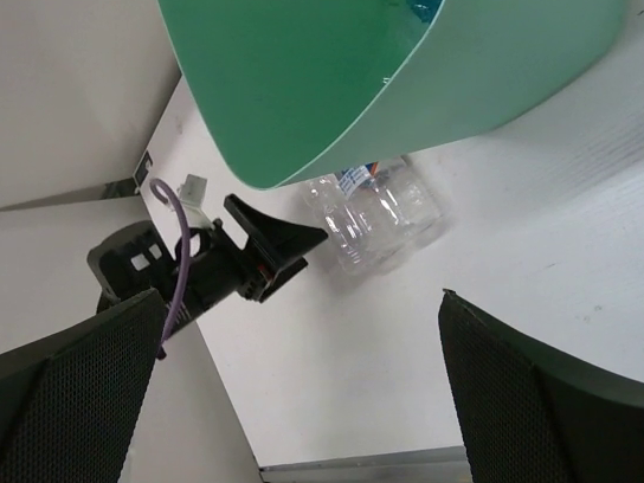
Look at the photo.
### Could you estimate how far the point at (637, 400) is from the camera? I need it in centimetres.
6.4 cm from the camera.

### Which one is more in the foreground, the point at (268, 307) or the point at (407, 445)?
That's the point at (407, 445).

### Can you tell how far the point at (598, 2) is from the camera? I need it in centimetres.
28.5 cm.

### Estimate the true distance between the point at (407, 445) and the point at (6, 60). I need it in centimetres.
75.0 cm

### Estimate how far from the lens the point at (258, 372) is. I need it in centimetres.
The point at (258, 372) sits about 86.3 cm away.

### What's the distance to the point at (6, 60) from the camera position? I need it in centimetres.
61.9 cm or so.

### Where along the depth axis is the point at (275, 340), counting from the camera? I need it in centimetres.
Estimated at 79.6 cm.

